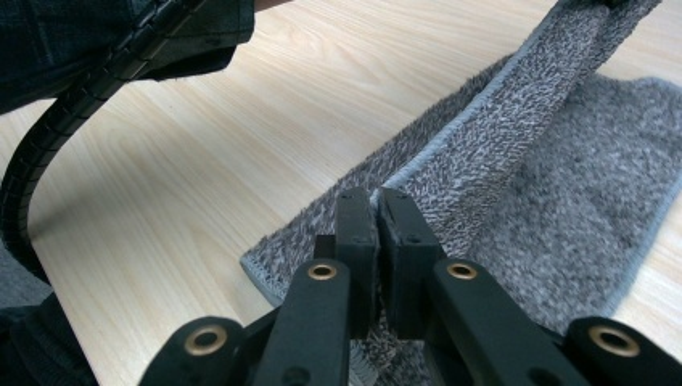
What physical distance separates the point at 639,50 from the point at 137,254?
0.39 meters

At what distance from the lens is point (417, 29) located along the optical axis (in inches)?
12.50

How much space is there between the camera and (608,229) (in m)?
0.18

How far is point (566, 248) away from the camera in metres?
0.17

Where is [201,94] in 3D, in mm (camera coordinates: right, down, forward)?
(-109, -78, 275)

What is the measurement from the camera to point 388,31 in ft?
1.05

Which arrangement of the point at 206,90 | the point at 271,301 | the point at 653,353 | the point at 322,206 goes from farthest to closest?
the point at 206,90
the point at 322,206
the point at 271,301
the point at 653,353

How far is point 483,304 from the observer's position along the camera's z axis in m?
0.06

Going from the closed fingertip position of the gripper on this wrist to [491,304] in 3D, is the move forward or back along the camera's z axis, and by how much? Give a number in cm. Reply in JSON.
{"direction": "back", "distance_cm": 5.2}

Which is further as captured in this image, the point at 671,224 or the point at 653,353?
the point at 671,224

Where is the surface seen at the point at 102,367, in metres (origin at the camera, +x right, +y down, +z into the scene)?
(-0.103, 0.076, 0.150)

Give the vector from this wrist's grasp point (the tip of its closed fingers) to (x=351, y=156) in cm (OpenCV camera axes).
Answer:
(-0.2, -2.9, 11.0)

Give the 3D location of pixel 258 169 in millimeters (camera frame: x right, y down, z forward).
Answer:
(-52, -14, 220)

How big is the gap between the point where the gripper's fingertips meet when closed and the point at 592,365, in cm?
7.0

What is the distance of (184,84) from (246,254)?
0.18 m

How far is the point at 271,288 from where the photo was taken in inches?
6.51

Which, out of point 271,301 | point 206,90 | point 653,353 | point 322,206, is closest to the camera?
point 653,353

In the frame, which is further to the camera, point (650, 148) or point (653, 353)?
point (650, 148)

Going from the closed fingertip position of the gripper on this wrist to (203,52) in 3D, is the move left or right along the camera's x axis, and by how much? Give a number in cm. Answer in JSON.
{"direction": "left", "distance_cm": 7.0}

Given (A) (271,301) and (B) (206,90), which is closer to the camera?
(A) (271,301)

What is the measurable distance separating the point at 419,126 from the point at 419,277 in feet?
0.55

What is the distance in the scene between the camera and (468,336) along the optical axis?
54 millimetres

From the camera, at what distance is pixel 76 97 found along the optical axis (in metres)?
0.14

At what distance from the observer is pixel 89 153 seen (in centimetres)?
23.8

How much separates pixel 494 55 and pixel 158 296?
294mm

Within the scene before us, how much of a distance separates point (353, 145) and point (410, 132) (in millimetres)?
38
